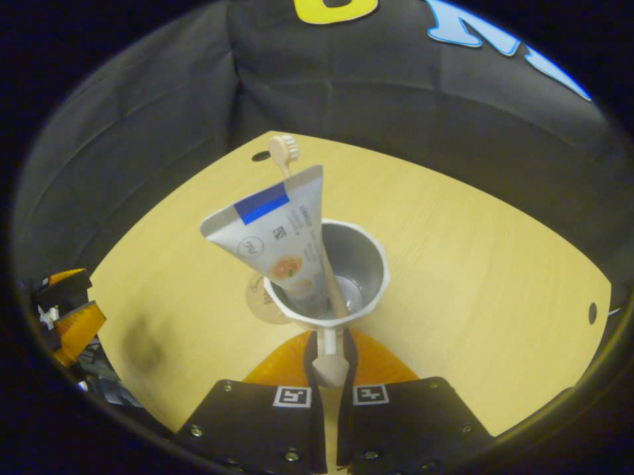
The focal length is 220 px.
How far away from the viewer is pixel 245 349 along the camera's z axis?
220mm

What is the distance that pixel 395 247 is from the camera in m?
0.29

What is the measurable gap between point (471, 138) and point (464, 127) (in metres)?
0.03

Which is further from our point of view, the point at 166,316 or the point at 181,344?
the point at 166,316

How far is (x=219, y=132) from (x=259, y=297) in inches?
35.07

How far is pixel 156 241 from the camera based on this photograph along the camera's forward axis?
1.219 ft

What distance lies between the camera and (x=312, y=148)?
510 mm

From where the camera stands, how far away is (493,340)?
0.549 feet

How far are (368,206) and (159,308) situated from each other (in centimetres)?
41.5

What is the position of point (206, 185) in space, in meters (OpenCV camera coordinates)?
(-0.282, -0.150, 0.472)

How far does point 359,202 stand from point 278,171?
0.708 ft

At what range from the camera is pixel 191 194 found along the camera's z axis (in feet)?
1.51

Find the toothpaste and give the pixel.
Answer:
(276, 237)

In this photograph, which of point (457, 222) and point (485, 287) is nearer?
point (485, 287)

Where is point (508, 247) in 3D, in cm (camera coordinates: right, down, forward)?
(32.2, 1.6, 25.0)

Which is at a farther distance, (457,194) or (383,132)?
(383,132)

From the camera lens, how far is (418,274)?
9.99 inches

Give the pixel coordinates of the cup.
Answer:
(361,262)

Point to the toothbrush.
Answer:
[282,152]

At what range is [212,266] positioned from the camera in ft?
1.02
